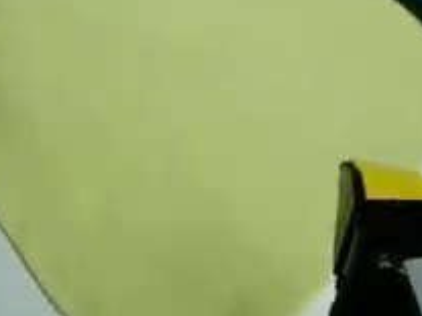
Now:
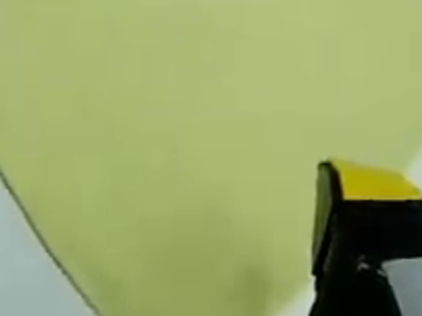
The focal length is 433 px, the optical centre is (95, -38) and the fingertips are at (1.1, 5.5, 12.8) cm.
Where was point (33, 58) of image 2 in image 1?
[19, 88]
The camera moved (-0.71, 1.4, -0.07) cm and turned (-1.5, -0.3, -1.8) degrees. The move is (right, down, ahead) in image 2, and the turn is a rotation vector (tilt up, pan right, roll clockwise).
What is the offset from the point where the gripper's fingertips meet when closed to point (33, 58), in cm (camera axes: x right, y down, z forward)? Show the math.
Same point in image 1: (19, 88)
Lens distortion: too large to triangulate
Depth by eye ~ 20.2 cm
Right of the camera ~ -3.0 cm
Down from the camera ~ 4.6 cm
Offset = (right, down, depth) - fingertips = (-3.0, 4.6, 20.2) - (1.1, 5.5, 12.8) = (-4.1, -0.9, 7.4) cm
If I closed now, would that point be between the fingertips? no
